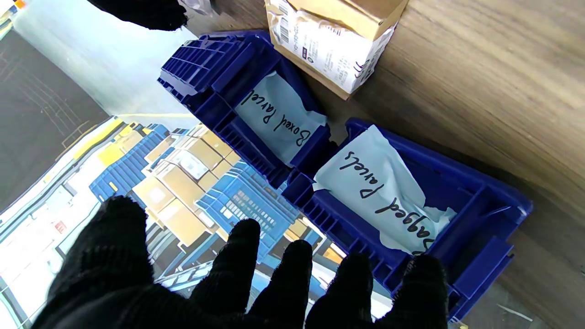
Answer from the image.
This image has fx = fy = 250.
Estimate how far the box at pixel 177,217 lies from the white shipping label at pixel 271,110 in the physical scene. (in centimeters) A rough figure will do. Best guess: 34 cm.
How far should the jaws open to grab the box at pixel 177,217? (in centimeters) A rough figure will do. I'd estimate 6 cm.
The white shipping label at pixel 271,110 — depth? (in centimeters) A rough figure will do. The camera is 36 cm from the white shipping label at pixel 271,110.
